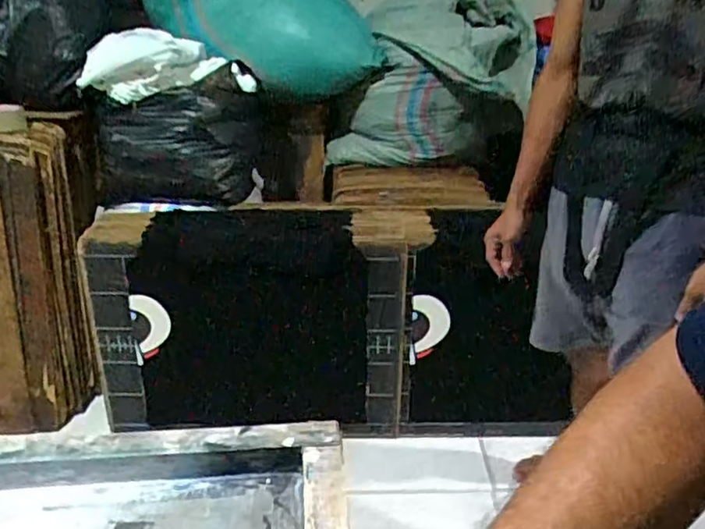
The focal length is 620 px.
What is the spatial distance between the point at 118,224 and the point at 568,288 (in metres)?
1.076

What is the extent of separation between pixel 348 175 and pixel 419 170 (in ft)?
0.744

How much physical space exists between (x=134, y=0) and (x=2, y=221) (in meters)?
0.759

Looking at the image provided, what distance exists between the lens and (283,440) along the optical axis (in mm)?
610

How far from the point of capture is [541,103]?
3.893 feet

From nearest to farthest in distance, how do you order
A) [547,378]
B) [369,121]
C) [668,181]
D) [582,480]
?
[582,480]
[668,181]
[547,378]
[369,121]

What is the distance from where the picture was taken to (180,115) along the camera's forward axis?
1.569 metres

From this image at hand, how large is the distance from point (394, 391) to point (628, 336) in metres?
0.741

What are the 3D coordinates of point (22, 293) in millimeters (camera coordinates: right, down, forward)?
(-908, 80, 1694)

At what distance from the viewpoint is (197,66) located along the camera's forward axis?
1.586 m

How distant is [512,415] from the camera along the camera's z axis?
1770 mm

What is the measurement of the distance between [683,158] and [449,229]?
62.4cm

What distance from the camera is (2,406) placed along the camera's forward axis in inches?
70.54

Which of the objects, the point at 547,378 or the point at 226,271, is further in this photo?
the point at 547,378

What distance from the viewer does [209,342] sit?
5.333 feet

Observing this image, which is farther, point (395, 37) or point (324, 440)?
point (395, 37)

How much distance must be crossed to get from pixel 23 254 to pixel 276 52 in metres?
0.904

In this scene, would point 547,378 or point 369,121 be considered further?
point 369,121

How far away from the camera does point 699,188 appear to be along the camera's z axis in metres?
0.974

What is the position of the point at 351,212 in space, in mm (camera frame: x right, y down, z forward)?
(-3, -139, 1646)

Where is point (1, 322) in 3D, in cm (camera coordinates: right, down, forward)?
(-98.3, 16.3, 172.5)

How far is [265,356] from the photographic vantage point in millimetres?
1612

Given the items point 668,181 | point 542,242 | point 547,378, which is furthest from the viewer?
point 547,378
